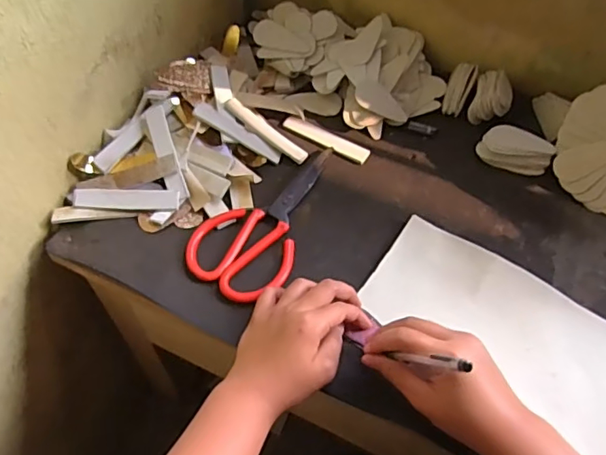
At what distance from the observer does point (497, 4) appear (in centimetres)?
60.0

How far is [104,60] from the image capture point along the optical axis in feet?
1.693

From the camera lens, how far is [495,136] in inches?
22.85

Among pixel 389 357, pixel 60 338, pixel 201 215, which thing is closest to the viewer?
pixel 389 357

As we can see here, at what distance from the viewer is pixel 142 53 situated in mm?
568

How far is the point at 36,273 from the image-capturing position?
535 millimetres

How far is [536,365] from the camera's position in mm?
451

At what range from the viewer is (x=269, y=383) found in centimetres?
39.9

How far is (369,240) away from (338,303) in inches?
3.95

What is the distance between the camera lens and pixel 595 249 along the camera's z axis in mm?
523

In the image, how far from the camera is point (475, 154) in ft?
1.943

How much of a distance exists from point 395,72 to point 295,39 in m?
0.127

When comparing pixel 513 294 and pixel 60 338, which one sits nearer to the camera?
pixel 513 294

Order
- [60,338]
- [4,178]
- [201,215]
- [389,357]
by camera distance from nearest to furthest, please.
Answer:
[389,357], [4,178], [201,215], [60,338]

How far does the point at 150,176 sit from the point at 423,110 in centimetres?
33.1

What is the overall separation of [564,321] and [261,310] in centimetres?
27.0

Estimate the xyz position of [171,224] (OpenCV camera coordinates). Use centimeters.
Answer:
(-13.3, -0.3, 52.3)

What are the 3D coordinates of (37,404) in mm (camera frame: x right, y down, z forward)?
(-320, 213, 615)

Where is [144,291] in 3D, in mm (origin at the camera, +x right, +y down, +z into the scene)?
(-146, 59, 472)

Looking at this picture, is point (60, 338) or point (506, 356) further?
point (60, 338)

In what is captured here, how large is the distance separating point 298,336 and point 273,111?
308 mm

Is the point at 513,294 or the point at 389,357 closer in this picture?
the point at 389,357

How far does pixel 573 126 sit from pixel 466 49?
0.172m
